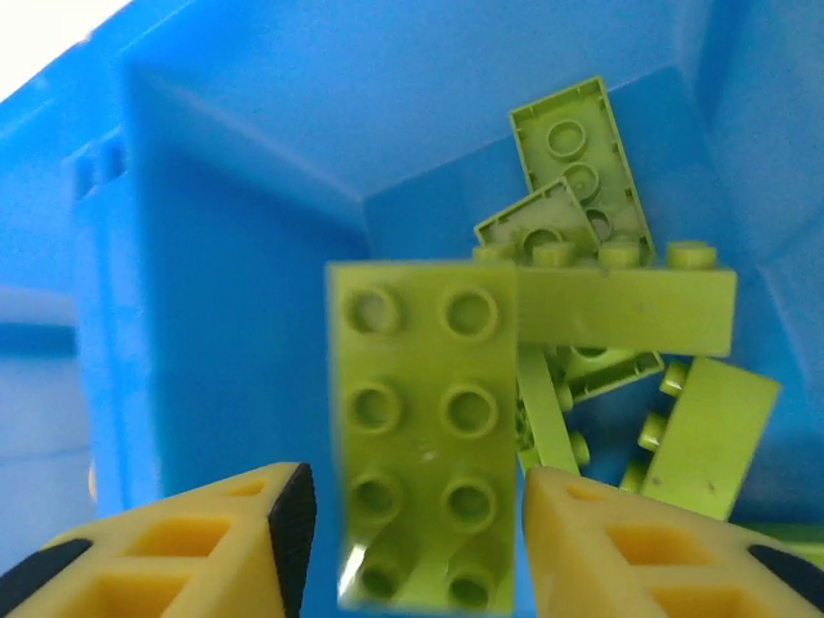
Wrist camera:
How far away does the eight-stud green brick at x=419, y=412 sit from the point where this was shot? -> The depth of the eight-stud green brick at x=419, y=412 is 8.9cm.
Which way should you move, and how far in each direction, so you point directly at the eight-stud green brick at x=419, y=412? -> To point right at the eight-stud green brick at x=419, y=412, I need to shift 0.0cm right and 1.6cm up.
